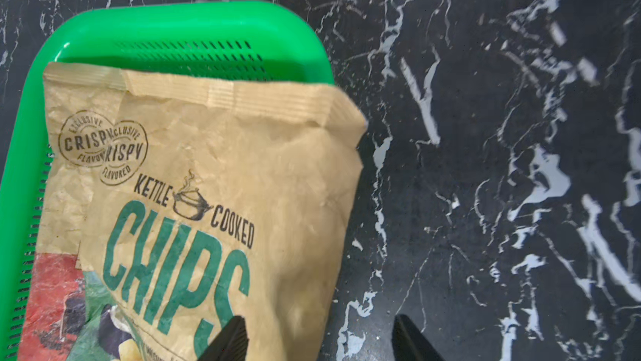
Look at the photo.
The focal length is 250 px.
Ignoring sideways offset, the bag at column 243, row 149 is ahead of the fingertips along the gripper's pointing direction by 6.8 centimeters.
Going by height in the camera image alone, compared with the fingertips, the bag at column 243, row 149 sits higher.
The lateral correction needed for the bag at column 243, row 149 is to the left.
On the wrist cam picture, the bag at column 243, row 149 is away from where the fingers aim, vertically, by 4.1 centimeters up.
